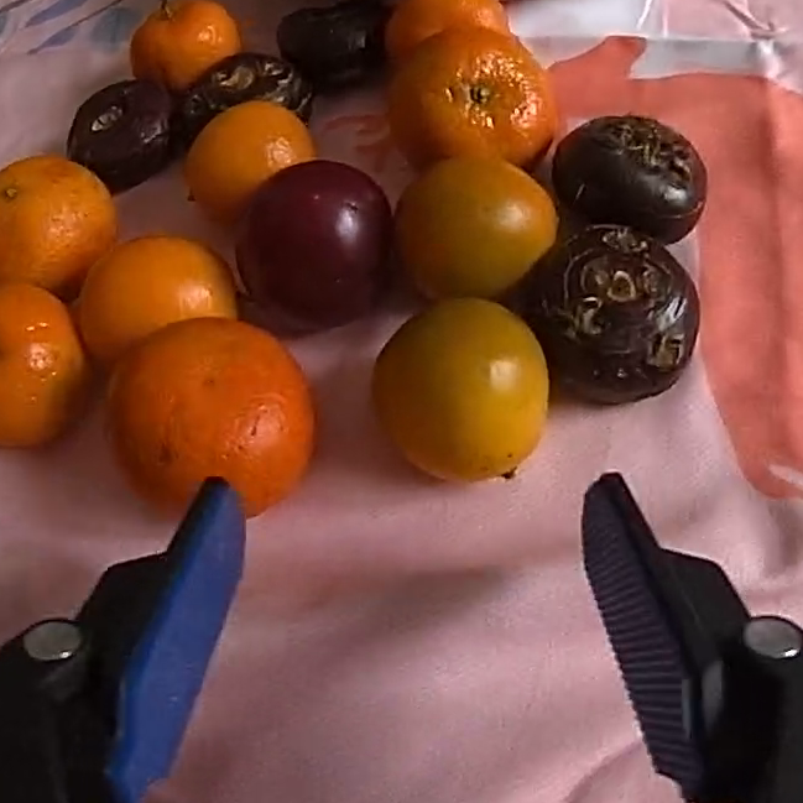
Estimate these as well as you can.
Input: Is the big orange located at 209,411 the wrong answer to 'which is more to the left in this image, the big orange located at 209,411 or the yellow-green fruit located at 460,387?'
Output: No.
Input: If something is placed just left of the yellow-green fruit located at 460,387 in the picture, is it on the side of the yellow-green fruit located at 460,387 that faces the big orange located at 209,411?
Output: Yes.
